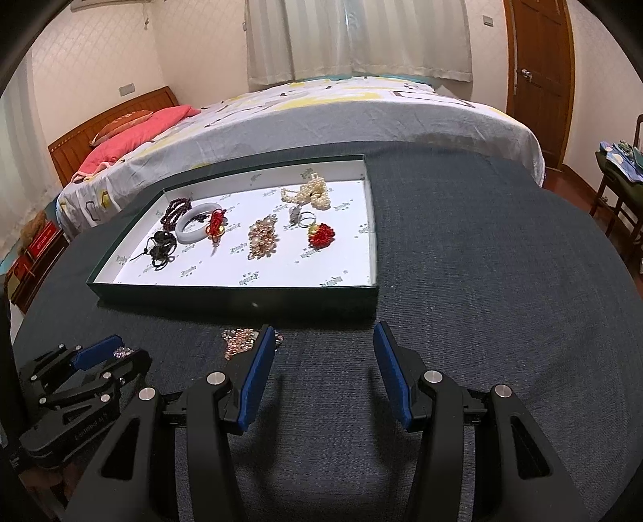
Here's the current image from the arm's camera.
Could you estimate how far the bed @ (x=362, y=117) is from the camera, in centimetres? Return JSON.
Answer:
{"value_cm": 42.8}
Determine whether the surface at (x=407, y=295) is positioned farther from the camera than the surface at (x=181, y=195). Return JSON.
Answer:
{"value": false}
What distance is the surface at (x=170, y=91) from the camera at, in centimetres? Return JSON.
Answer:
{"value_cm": 148.5}
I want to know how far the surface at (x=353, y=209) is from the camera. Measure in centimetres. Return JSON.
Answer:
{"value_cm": 25.8}
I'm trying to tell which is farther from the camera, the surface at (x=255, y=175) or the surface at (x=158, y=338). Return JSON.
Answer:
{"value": "surface at (x=255, y=175)"}
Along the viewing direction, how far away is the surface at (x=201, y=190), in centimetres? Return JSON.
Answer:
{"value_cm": 33.3}
